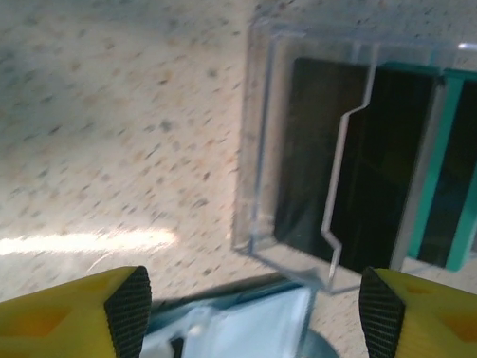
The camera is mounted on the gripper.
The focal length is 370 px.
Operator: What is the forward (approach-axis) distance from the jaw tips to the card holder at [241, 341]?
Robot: 5.5 cm
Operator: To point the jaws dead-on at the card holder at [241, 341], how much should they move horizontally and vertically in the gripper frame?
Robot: left 0.6 cm / down 9.8 cm
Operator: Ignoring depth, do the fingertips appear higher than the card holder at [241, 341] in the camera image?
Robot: yes
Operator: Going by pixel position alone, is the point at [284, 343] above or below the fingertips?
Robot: below
